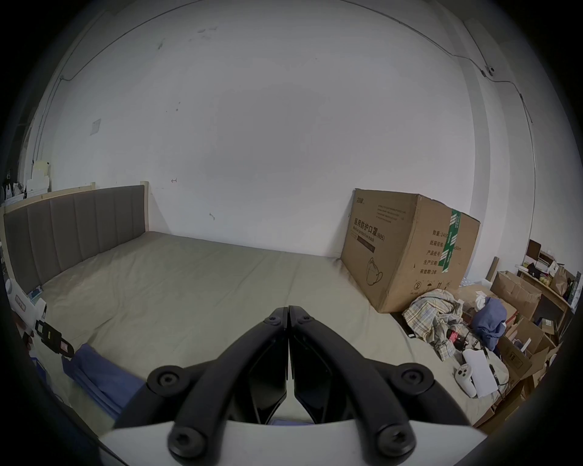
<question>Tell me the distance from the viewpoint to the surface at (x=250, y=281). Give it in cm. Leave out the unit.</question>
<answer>71.3</answer>
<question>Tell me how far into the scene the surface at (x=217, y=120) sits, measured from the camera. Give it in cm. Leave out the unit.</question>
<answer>89.7</answer>
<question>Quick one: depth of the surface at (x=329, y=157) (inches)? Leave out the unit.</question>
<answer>38.8</answer>
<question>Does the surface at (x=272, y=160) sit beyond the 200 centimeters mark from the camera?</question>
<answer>No.</answer>
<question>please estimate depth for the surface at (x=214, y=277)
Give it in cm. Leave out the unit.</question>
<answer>68.7</answer>
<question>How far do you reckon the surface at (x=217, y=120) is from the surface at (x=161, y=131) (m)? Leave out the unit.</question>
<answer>0.473</answer>
